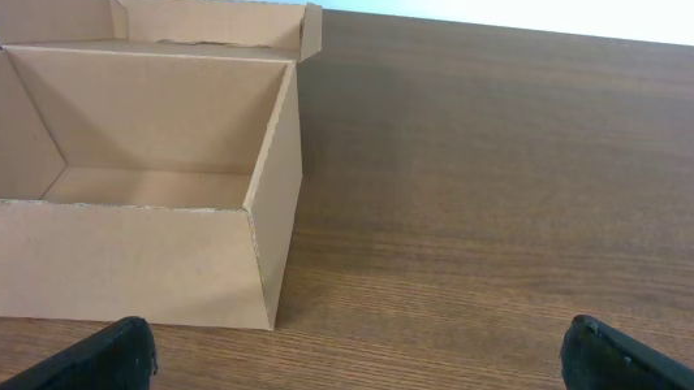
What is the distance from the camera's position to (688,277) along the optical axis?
276 millimetres

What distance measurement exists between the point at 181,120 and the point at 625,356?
0.298 meters

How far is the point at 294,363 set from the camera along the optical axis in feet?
0.765

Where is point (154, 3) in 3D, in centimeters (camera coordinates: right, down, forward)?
(-17.5, -17.5, 38.6)

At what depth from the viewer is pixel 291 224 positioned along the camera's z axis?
293 mm

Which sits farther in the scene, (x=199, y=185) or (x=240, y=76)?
(x=199, y=185)

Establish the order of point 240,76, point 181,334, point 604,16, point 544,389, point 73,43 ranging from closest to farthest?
point 544,389 < point 181,334 < point 240,76 < point 73,43 < point 604,16

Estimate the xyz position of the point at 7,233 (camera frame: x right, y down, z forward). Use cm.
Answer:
(-15.4, 1.7, 19.6)

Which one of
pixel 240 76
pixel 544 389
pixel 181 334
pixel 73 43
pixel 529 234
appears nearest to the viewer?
pixel 544 389

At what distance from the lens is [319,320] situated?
251mm

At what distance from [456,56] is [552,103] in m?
0.128

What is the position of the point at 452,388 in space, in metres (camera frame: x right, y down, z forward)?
(0.057, 0.103, 0.224)

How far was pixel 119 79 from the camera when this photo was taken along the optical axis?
0.939 ft

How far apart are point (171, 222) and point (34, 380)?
0.121 metres

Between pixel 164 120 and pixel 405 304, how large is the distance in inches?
8.31

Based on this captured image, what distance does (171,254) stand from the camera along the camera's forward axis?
0.199 metres

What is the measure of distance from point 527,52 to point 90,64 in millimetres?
461

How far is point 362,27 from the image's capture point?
1.781 ft

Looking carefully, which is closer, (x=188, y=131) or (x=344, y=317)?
(x=344, y=317)

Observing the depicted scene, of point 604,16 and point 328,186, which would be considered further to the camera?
point 604,16

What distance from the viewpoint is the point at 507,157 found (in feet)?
1.189

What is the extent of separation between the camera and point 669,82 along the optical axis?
0.464 metres

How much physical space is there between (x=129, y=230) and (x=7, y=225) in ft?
0.182
